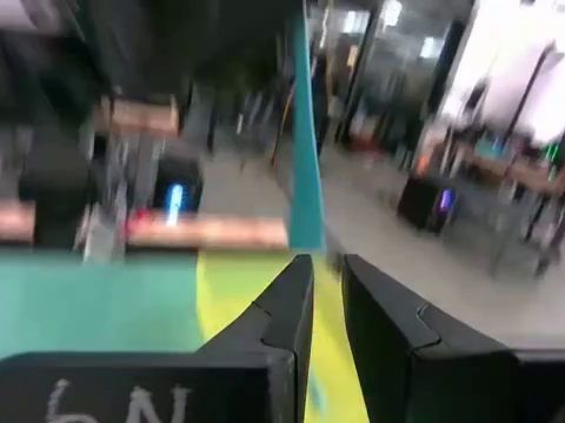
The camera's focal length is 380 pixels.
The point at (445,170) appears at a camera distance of 363.0 centimetres.
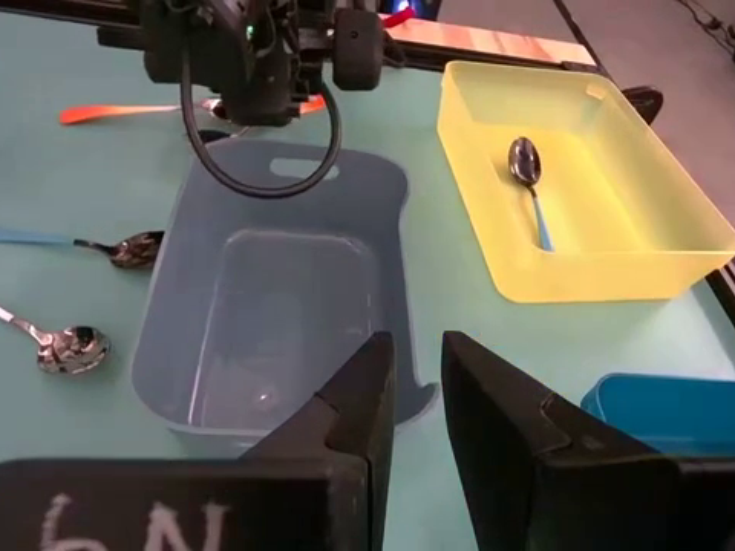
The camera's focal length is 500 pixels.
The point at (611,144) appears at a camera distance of 51.4 centimetres.
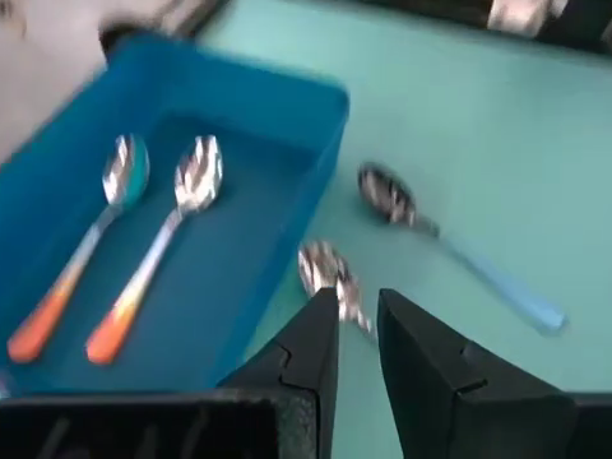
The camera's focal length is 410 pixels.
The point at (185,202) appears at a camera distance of 31.0 centimetres.
